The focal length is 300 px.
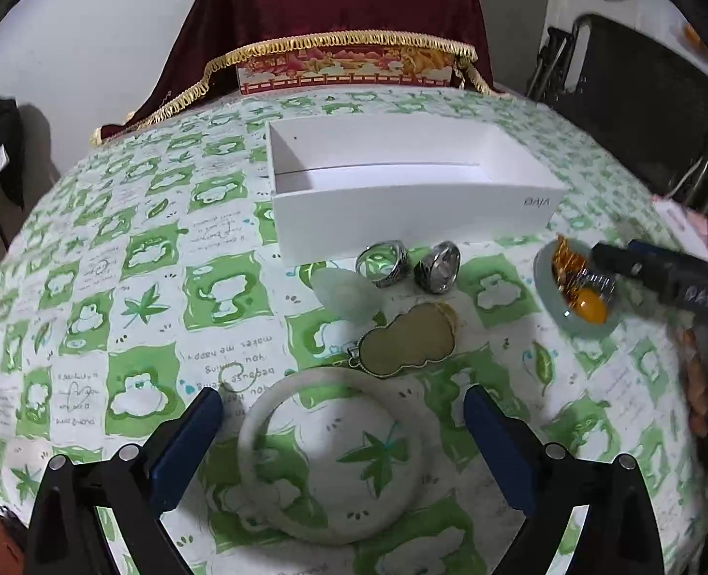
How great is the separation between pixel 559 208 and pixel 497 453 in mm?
234

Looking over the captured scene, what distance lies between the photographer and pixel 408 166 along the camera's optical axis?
0.224m

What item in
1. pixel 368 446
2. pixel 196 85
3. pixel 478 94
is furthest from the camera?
pixel 478 94

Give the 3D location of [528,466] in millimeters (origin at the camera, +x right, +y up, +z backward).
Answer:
(47, -46, -58)

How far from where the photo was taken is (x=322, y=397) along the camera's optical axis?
4.36 inches

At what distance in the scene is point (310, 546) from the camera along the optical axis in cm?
7.2

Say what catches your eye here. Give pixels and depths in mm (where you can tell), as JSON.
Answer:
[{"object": "white jade bangle", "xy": [251, 426]}, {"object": "gourd-shaped pendant", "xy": [408, 340], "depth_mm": 126}, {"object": "chain", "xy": [585, 303]}, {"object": "open white box", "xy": [405, 214], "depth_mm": 146}, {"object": "black chair", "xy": [642, 103]}]

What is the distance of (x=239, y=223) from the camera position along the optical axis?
0.560 feet

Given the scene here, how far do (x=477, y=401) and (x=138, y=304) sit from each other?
169 millimetres

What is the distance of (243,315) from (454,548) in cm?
13.4

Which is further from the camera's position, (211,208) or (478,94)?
(478,94)

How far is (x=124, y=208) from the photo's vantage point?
0.188 metres

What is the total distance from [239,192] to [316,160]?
0.199 ft

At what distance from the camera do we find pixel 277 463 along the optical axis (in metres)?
0.092

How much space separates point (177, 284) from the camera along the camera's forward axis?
0.139 meters

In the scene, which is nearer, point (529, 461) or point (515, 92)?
point (529, 461)

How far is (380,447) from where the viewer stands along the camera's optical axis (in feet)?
0.325

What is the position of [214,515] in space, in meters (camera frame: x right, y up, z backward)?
(-0.050, -0.082, -0.075)
